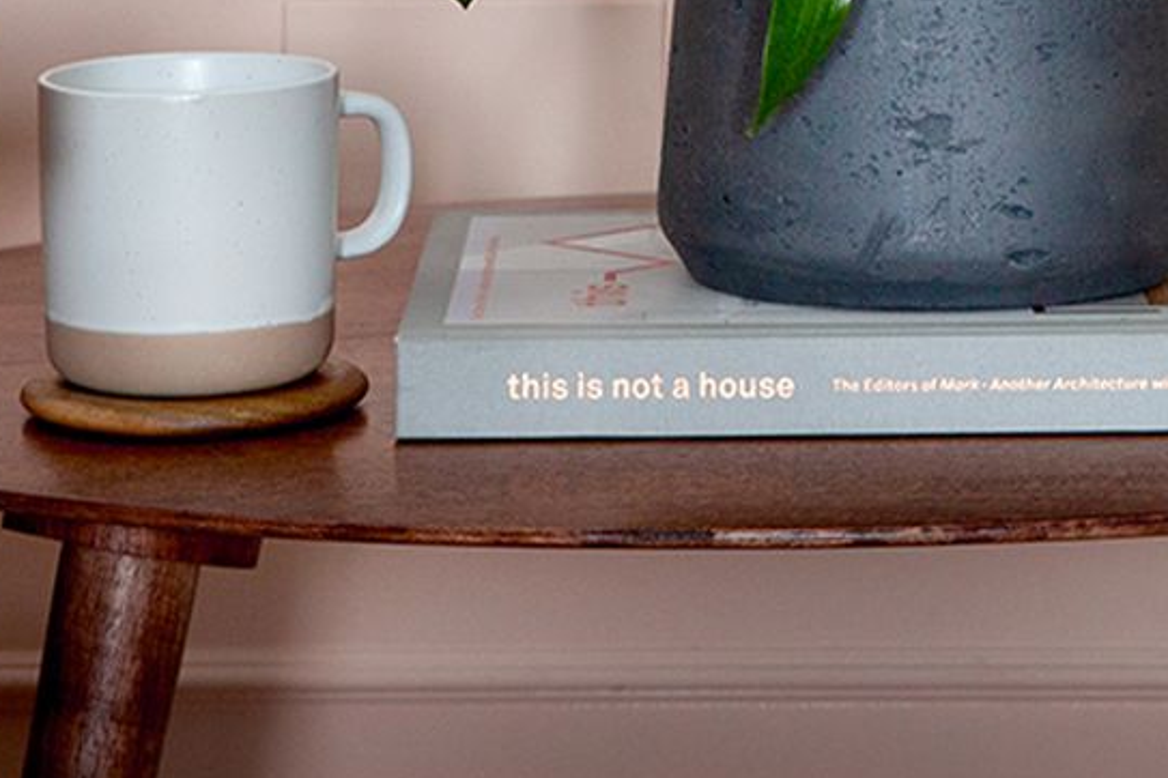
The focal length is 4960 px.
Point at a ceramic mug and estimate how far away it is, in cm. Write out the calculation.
Position in the image: (201, 218)
Edges: (80, 381), (312, 61)
Apparent span = sqrt((312 - 80)^2 + (381 - 61)^2) = 395 px
True span: about 11.0 cm
Distance from the camera = focal length * true span / apparent span = 4960 * 11.0 / 395 = 138.1 cm
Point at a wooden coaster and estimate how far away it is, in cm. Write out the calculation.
Position in the image: (201, 415)
Edges: (33, 415), (366, 394)
Apparent span = sqrt((366 - 33)^2 + (415 - 394)^2) = 334 px
True span: about 9.3 cm
Distance from the camera = focal length * true span / apparent span = 4960 * 9.3 / 334 = 138.1 cm
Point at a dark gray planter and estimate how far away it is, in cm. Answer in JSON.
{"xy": [943, 71], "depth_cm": 140.7}
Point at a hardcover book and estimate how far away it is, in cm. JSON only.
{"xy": [906, 368], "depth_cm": 136.8}
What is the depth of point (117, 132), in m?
1.381
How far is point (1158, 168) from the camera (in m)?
1.426
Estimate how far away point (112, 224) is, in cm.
138.3
